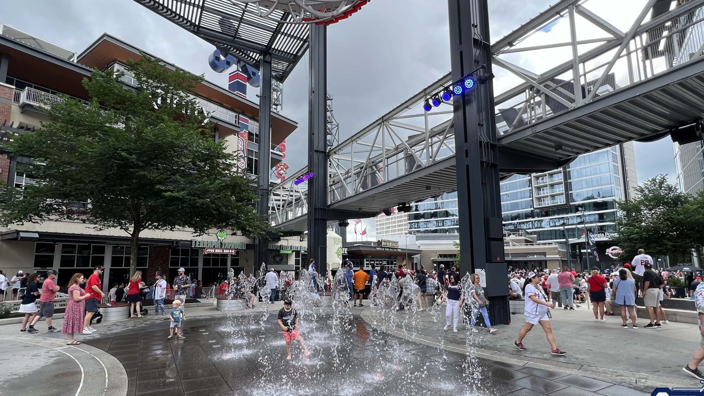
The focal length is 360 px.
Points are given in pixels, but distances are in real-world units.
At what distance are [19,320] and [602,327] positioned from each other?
19130 millimetres

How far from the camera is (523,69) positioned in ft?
39.6

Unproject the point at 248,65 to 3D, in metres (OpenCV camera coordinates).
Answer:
(-10.32, -13.05, 36.96)

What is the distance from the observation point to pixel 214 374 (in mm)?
6269

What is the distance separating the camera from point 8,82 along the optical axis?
80.8 feet

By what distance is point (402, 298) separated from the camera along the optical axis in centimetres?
1711

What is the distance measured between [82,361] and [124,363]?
96 cm

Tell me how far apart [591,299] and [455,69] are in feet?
28.9

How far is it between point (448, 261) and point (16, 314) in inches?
2656

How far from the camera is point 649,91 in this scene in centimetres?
856

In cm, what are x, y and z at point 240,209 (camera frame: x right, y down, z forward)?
(-497, 55, 1623)

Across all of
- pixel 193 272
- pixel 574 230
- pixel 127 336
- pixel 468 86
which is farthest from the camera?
pixel 574 230

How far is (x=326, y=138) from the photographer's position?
2496 centimetres

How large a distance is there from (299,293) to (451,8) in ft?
48.5

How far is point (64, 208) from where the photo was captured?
16.2m

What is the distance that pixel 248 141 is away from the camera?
40.0m

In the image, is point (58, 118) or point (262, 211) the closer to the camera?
point (58, 118)

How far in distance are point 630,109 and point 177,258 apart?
29604mm

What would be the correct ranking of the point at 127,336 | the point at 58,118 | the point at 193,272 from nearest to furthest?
the point at 127,336 → the point at 58,118 → the point at 193,272

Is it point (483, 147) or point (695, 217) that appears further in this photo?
point (695, 217)

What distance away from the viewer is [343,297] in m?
17.5

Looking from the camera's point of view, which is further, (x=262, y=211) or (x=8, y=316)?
(x=262, y=211)

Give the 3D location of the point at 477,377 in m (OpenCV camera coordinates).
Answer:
(2.07, 2.97, 5.85)
